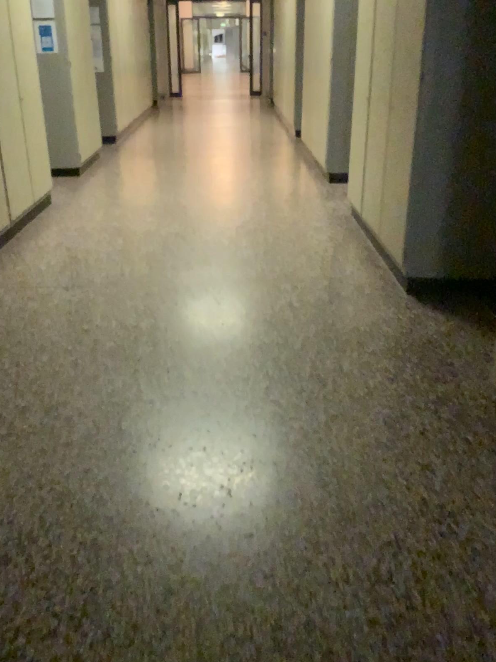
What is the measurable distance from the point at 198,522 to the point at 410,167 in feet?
7.62

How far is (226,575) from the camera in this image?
1849mm

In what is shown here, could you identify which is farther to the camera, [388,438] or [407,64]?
[407,64]

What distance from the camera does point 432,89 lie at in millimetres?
3384

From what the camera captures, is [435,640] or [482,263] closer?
[435,640]

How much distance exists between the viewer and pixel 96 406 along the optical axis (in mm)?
2692

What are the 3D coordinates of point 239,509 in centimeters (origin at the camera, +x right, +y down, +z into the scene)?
(-3, 56, 211)

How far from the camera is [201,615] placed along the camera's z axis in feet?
5.63

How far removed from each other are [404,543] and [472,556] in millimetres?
189

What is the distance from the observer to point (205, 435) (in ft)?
8.25

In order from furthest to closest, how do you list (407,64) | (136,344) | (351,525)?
(407,64) > (136,344) > (351,525)

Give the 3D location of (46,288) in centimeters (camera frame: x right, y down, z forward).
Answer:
(-120, -25, 395)

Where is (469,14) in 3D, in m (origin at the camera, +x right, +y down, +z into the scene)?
(1.08, -1.54, 3.26)

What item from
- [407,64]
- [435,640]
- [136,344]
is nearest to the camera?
[435,640]

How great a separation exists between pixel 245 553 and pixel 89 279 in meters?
2.56

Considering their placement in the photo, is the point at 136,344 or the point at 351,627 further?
the point at 136,344

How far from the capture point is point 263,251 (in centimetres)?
460

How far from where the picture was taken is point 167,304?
3708mm

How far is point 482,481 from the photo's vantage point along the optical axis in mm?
2234

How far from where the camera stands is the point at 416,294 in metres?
3.77

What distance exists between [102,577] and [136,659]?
0.97 ft

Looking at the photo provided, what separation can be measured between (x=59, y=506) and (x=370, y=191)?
10.3ft

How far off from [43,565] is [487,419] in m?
1.70
